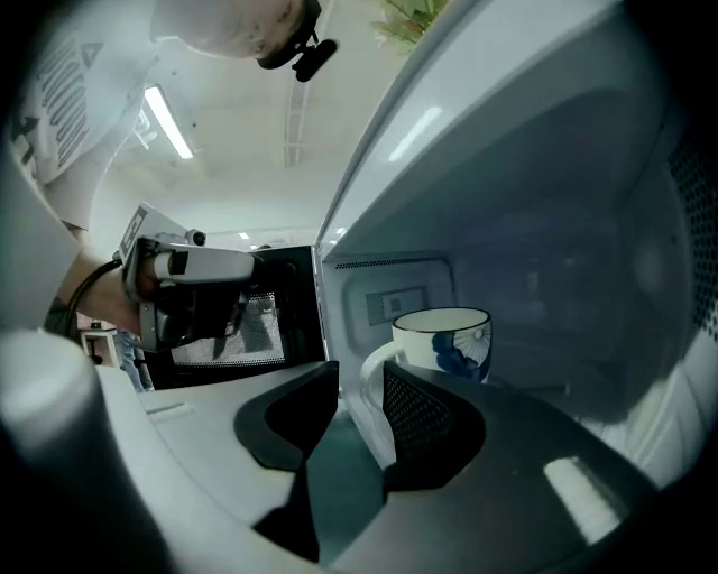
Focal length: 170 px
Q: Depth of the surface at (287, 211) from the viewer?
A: About 2.87 meters
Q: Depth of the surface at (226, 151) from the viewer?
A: About 1.97 meters
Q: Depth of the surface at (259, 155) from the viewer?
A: About 2.32 meters
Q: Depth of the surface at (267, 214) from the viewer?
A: About 2.74 meters
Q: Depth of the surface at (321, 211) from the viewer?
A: About 3.10 meters
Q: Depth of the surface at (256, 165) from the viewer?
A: About 2.55 meters
